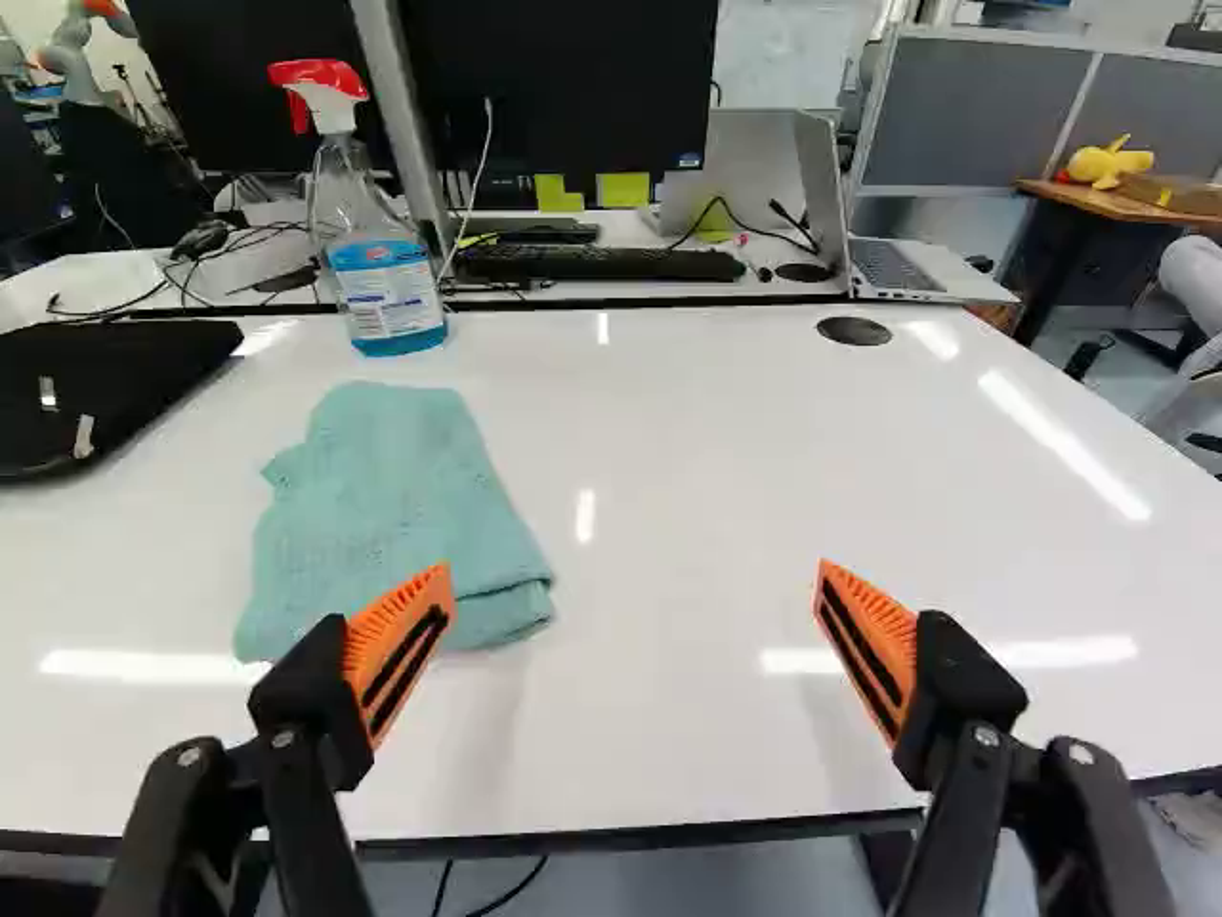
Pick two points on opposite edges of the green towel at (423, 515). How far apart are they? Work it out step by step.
Actual size ≈ 16.0 cm
Edges: (257, 525), (514, 510)
Apparent size = √((514 - 257)² + (525 - 510)²) = 257 px
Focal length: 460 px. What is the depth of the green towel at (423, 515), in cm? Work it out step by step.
Depth = focal length × actual size / apparent size = 460 × 16.0 / 257 = 28.6 cm
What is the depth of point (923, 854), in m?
0.08
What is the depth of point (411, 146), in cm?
49.7
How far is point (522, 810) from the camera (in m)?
0.18
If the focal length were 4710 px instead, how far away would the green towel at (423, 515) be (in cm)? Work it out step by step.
Depth = focal length × actual size / apparent size = 4710 × 16.0 / 257 = 293.2 cm
